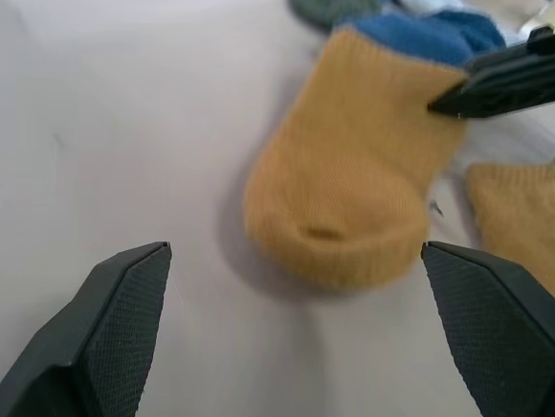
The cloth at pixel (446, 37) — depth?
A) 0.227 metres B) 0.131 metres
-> A
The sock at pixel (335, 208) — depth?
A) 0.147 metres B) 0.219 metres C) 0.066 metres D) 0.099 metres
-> A
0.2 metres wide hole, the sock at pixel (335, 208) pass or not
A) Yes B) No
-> A
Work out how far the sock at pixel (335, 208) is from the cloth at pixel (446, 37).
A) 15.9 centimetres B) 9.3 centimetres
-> A
